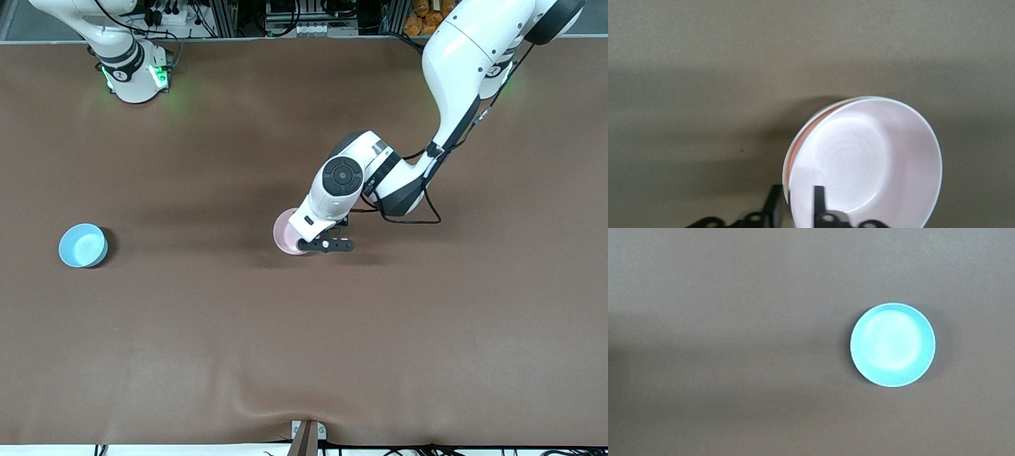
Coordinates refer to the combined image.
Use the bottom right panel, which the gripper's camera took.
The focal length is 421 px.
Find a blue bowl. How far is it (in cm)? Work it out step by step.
Pixel: (892, 346)
Edge pixels: (850, 345), (935, 345)
Apparent size = 935 - 850 = 85 px
Physical size ≈ 12.4 cm
Distance = focal length * physical size / apparent size = 421 * 12.4 / 85 = 61.4 cm
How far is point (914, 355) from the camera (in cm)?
62.1
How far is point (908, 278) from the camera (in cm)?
62.6
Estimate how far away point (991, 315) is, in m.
0.629
